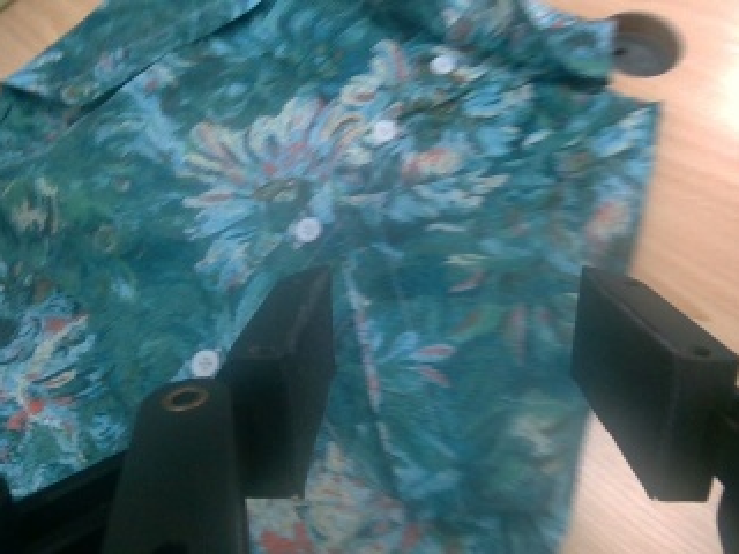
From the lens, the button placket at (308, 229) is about 25.8 cm away.
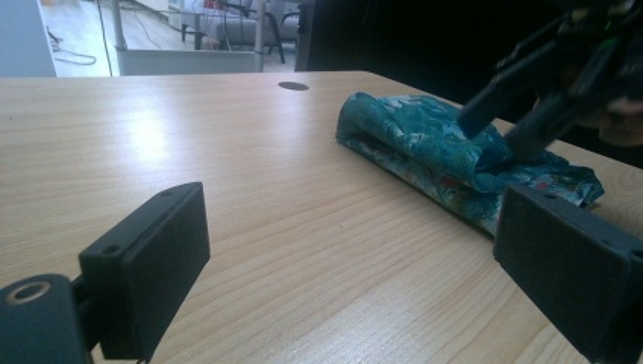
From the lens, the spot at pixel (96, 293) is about 5.9 cm away.
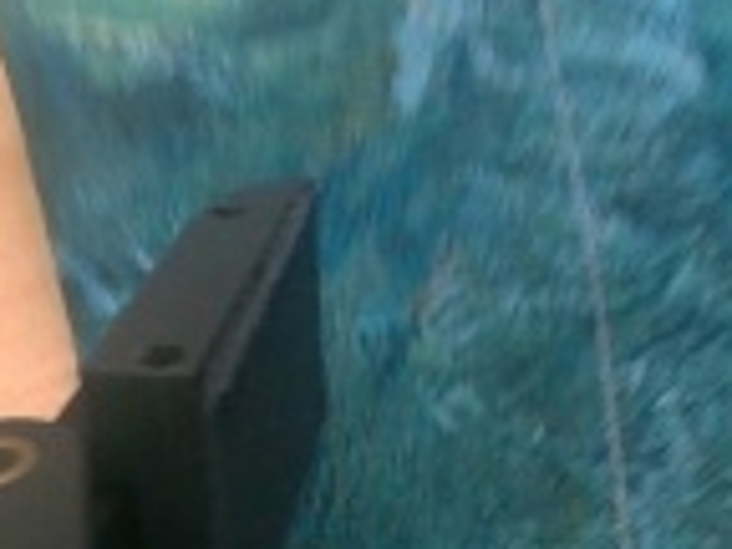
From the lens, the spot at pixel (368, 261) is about 12.7 cm away.
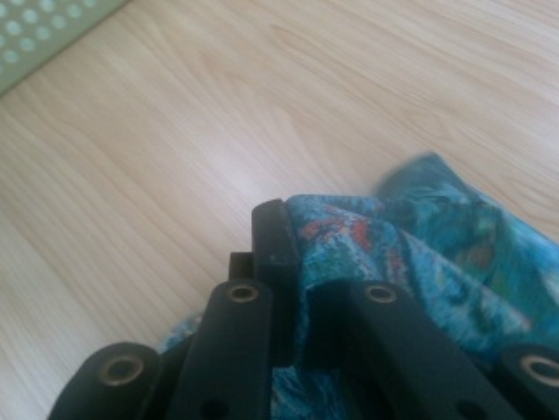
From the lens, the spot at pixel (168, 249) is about 22.6 cm away.
